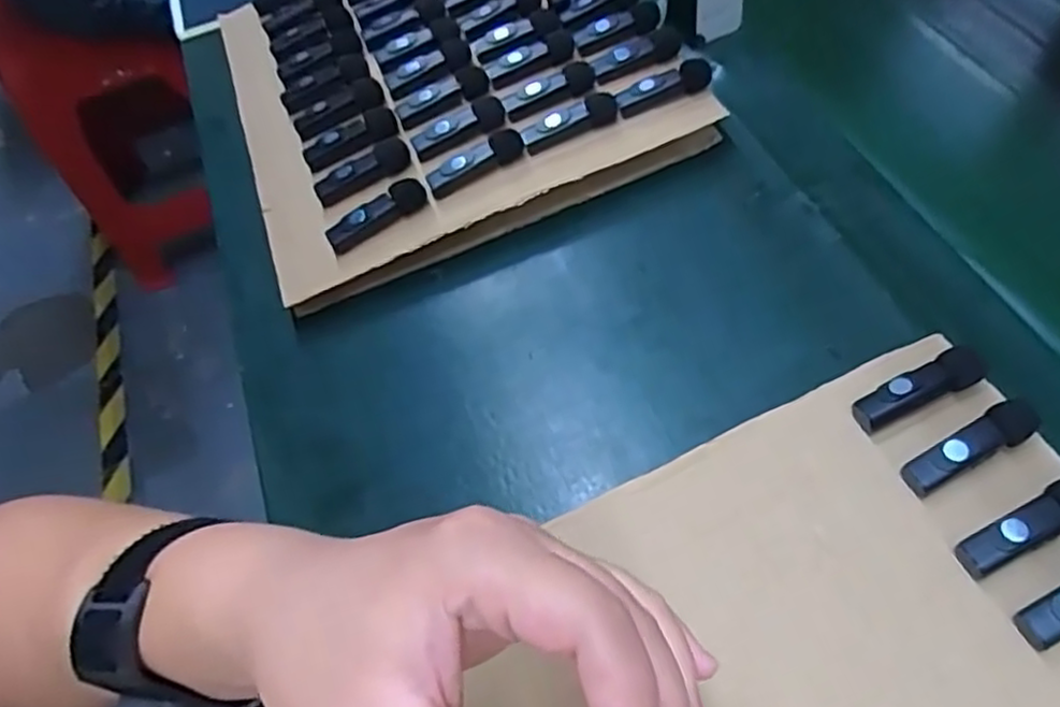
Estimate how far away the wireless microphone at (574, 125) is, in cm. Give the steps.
Edges: (522, 140), (615, 101)
Physical span across the line of sight ≈ 6.5 cm
Span in the image = sqrt((615 - 522)^2 + (140 - 101)^2) = 101 px
Focal length ≈ 720 px
Distance from the camera = focal length * physical span / span in the image = 720 * 6.5 / 101 = 46.3 cm
